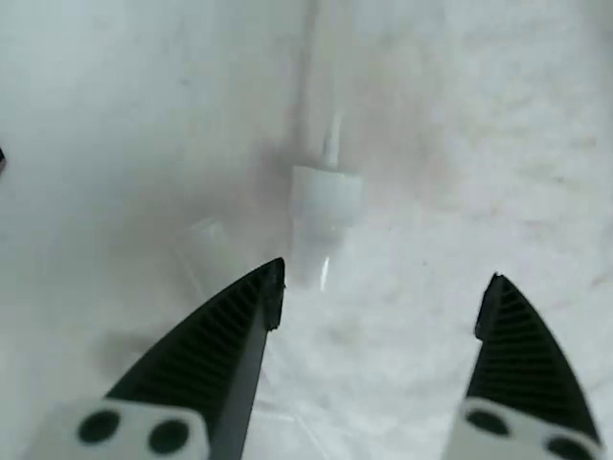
**Question:** How far would I have to move to get from the point at <540, 396> to the point at <228, 341> in a straight line, in centimetres? Round it. Write numbers in words.
**Answer:** Seven centimetres.

**Question:** depth from camera for the point at <220, 80>
Answer in centimetres. Round it. Write numbers in words.
**Answer:** Sixteen centimetres.

**Question:** how far away is the point at <554, 320> from the camera in this shot
Answer in centimetres. Round it. Write numbers in words.
**Answer:** Nineteen centimetres.

**Question:** Give me the range from the camera to the point at <540, 396>. Answer in centimetres. Round it. Write numbers in words.
**Answer:** Eight centimetres.

